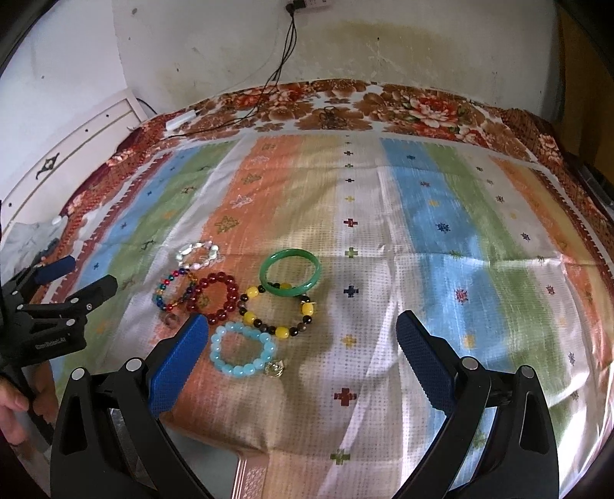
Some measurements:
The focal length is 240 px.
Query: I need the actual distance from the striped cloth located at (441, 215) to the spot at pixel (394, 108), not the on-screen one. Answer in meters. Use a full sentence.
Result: The 3D distance between the striped cloth located at (441, 215) and the spot at pixel (394, 108) comes to 0.534 meters.
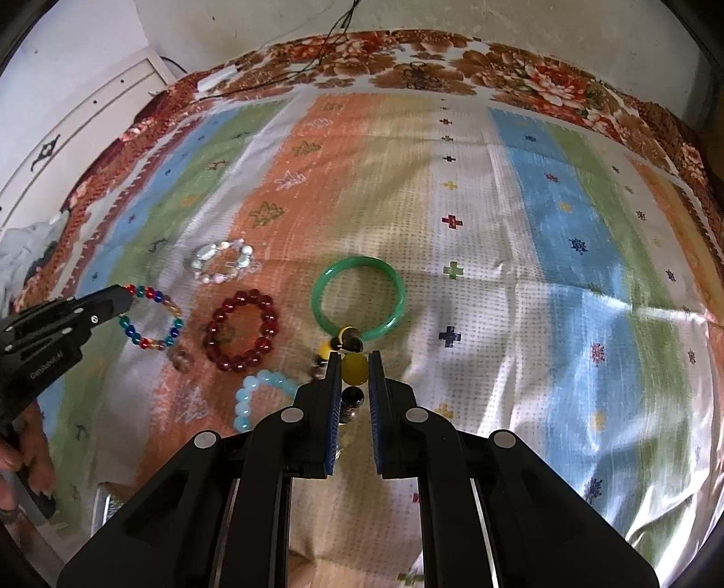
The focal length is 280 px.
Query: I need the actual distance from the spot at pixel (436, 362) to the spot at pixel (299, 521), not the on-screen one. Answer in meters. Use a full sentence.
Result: The 3D distance between the spot at pixel (436, 362) and the spot at pixel (299, 521) comes to 0.147 meters.
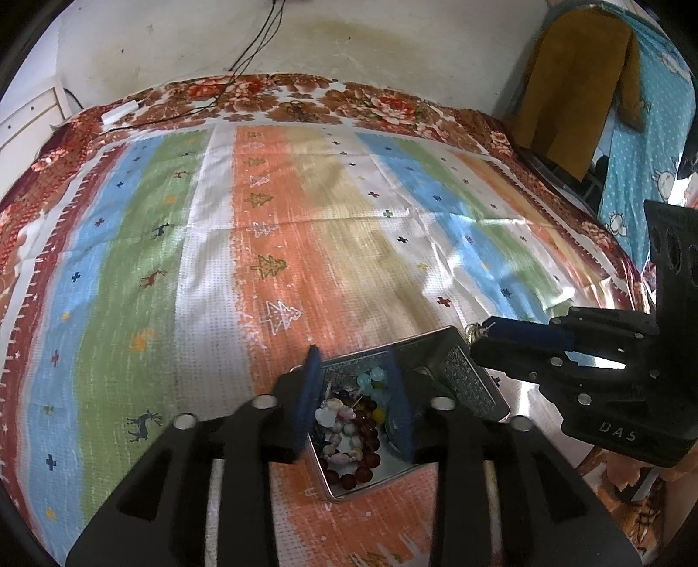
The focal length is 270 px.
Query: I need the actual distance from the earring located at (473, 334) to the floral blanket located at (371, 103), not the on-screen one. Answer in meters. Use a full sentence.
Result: The 3D distance between the earring located at (473, 334) and the floral blanket located at (371, 103) comes to 0.953 meters.
